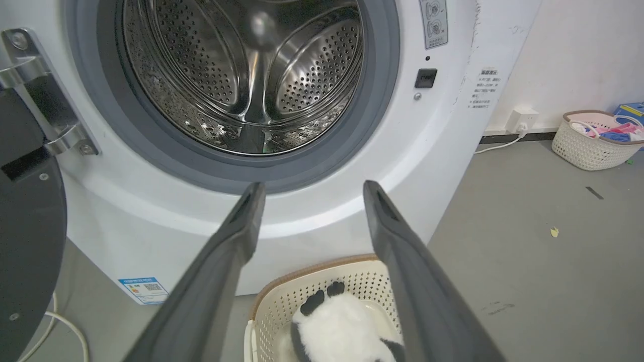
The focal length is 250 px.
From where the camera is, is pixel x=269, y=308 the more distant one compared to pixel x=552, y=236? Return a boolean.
False

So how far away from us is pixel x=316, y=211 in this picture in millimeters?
406 mm

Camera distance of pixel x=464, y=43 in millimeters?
254 mm

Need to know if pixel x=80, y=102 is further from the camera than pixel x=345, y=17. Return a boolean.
False

